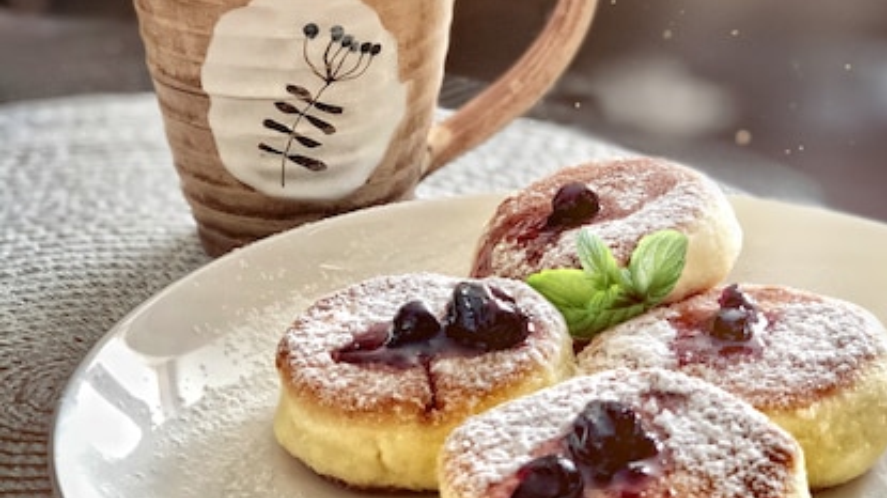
**Between the mug handle at (550, 35) and the ceramic mug at (321, 1), what's the distance? (Unit: centimetres) Leave out the unit.**
8

**If I'm looking through this camera, how far away is the mug handle? (Unit: centimetres) Leave out the unit.**
64

